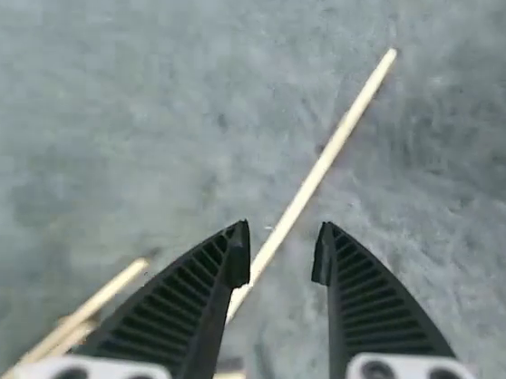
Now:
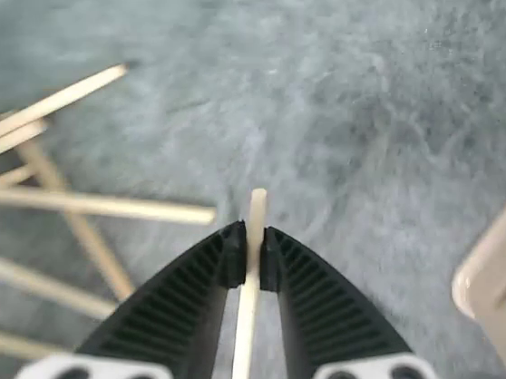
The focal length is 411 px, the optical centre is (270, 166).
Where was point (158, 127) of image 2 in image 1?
hidden
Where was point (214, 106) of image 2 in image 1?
hidden
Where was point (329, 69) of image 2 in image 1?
[326, 207]
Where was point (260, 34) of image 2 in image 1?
[259, 194]
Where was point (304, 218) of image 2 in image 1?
hidden
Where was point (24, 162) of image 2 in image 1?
hidden
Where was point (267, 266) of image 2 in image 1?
on the gripper
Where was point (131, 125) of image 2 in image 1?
hidden
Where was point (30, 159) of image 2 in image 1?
hidden
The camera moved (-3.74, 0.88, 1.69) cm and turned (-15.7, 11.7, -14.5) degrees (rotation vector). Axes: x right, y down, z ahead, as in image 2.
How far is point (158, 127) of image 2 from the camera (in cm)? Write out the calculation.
Match in image 1: hidden, so can't triangulate
Depth by eye: about 18.7 cm
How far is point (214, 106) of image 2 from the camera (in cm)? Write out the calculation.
Match in image 1: hidden, so can't triangulate
Depth by eye: about 18.3 cm
